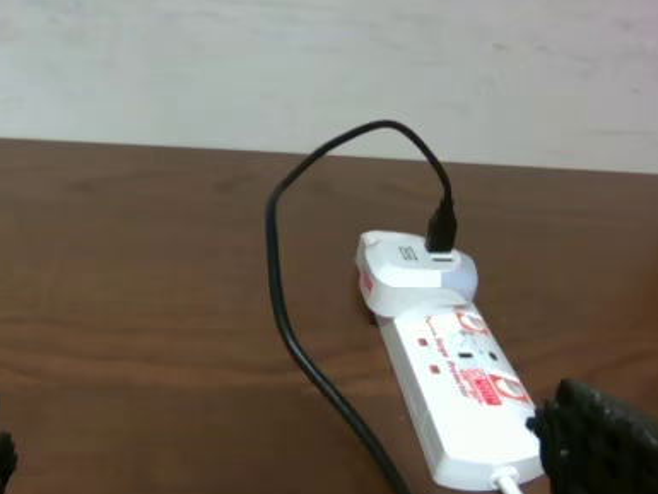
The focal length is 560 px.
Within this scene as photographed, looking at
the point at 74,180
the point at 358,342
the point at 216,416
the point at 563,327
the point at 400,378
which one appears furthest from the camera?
the point at 74,180

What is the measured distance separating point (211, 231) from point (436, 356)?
0.712ft

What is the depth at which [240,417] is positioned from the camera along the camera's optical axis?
30.1 cm

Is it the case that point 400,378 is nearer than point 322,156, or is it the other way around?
point 400,378

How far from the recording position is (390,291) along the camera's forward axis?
1.147ft

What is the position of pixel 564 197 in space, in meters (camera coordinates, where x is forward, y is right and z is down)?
(0.609, 0.241, -0.052)

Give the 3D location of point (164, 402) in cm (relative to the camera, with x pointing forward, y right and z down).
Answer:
(30.1, -9.2, 8.7)

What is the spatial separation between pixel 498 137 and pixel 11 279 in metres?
0.528

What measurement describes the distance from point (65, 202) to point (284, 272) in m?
0.213

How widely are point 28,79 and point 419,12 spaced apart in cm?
40.6

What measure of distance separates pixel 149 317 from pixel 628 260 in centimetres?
40.7

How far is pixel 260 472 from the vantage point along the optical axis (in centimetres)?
27.5

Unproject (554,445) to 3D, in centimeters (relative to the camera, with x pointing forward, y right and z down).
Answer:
(9.5, 3.6, 3.2)

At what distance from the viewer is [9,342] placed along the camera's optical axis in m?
0.318

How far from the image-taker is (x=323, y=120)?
0.613 meters

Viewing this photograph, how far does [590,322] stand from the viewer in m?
0.429

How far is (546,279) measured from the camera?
47.0 centimetres

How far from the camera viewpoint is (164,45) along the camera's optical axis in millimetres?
541

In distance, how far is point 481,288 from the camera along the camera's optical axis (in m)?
0.447

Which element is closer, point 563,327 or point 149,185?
point 563,327

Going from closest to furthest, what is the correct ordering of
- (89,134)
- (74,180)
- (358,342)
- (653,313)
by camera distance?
(358,342)
(653,313)
(74,180)
(89,134)

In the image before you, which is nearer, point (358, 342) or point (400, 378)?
point (400, 378)

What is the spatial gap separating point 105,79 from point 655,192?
1.992 feet
